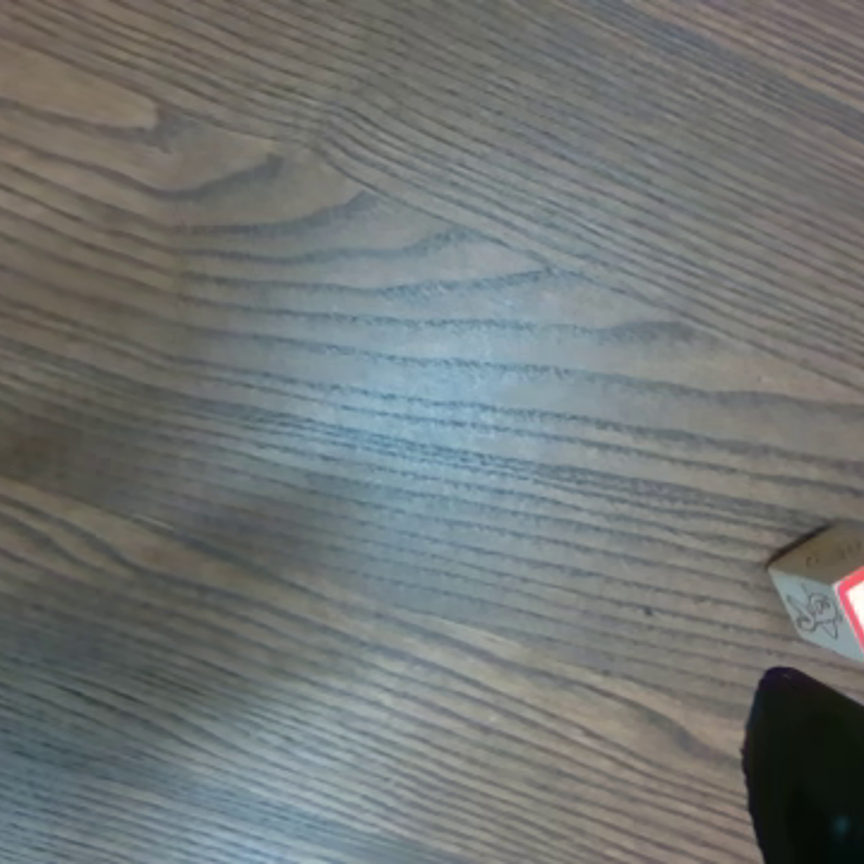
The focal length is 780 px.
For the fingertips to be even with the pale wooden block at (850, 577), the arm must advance 0.122 m.
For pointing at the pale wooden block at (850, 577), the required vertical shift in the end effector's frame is down.
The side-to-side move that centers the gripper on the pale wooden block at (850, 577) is 0.160 m to the right.
